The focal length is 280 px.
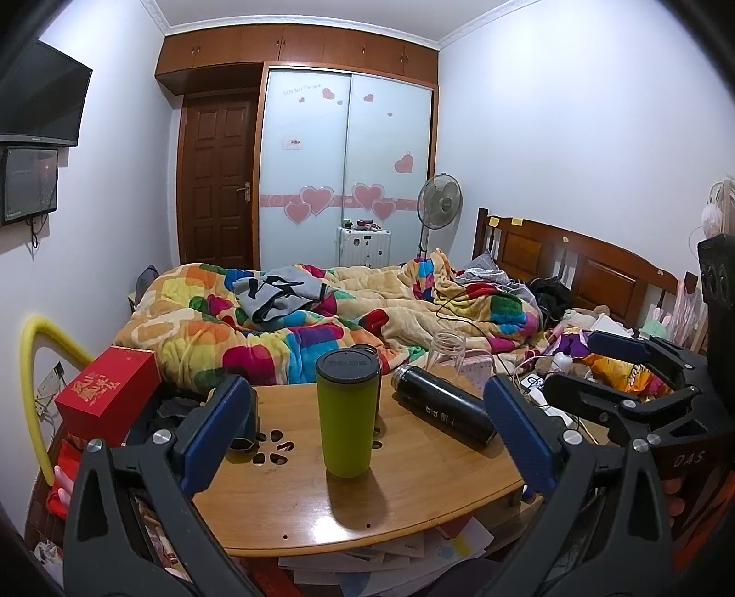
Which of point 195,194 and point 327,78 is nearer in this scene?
point 327,78

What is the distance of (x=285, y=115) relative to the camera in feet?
6.11

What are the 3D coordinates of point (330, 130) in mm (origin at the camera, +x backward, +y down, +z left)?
(-2012, -1363, 304)

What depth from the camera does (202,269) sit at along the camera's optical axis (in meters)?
1.07

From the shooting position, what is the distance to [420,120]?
2.16 metres

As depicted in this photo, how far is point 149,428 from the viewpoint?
1.483 feet

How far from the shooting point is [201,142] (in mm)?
2163

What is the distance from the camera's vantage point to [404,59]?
186.4cm

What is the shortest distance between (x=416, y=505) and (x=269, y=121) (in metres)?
2.44

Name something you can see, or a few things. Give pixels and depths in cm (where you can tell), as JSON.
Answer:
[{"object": "black flask", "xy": [443, 404], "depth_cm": 41.4}, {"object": "green cup", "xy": [350, 413], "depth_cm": 26.7}, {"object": "colourful blanket", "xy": [322, 317], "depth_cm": 88.3}, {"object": "red box", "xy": [108, 391]}, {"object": "wooden table", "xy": [414, 501], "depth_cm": 28.7}]

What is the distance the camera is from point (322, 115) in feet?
6.37

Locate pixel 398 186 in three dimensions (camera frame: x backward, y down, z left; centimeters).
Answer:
(-233.7, -96.8, -26.2)

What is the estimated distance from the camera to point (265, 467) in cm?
32.1

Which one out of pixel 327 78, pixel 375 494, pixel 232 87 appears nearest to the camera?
pixel 375 494

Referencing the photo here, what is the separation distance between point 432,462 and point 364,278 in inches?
40.72

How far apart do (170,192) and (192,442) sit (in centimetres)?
309.5

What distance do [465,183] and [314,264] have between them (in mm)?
1410
